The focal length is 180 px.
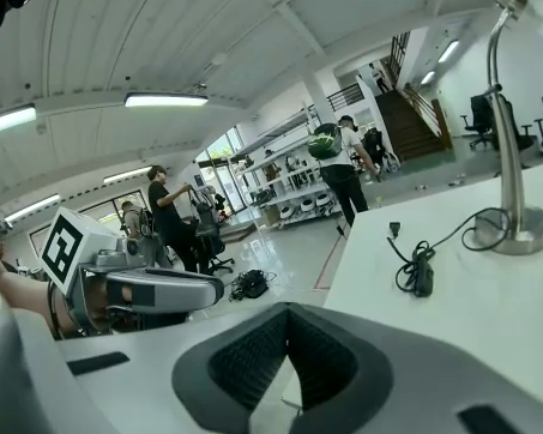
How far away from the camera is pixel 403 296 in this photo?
8.43 inches

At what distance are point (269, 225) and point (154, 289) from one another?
363.8 centimetres

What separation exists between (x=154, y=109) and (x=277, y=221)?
9.925 feet

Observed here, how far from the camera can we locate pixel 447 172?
214.7cm

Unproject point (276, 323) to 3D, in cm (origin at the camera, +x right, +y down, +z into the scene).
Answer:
(0.2, 5.8, 9.0)

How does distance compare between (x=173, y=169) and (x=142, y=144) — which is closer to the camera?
(x=142, y=144)

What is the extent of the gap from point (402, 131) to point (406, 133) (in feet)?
0.448

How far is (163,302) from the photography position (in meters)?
0.135

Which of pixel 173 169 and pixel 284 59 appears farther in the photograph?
pixel 173 169

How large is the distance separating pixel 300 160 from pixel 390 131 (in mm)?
2716

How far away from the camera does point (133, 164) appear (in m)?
3.614

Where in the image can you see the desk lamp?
(511,184)

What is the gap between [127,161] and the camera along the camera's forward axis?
327.8 cm

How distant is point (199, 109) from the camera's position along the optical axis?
2.987 metres

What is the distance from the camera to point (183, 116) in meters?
3.011

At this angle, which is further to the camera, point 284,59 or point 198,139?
point 198,139

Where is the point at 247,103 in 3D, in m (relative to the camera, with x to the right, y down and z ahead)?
(-0.532, -2.353, 3.416)

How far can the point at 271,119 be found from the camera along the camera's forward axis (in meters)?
3.905
